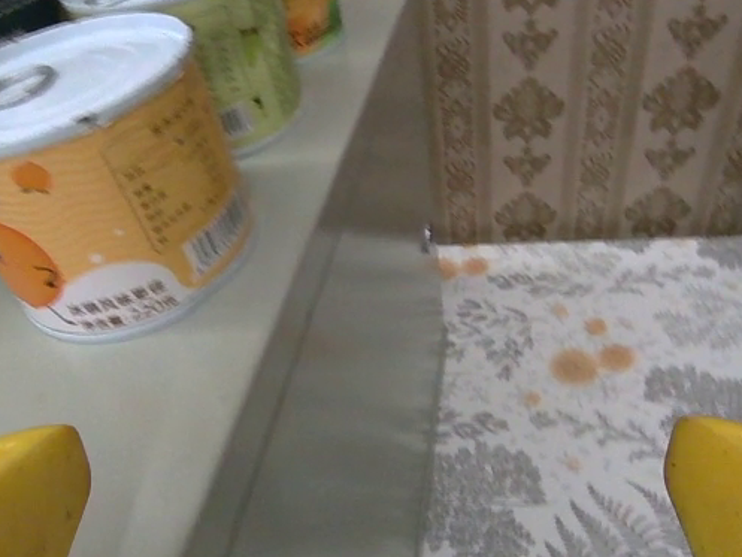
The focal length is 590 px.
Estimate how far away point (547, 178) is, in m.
0.627
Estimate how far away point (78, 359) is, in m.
0.155
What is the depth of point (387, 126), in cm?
27.9
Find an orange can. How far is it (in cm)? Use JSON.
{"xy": [82, 169], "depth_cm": 13.1}
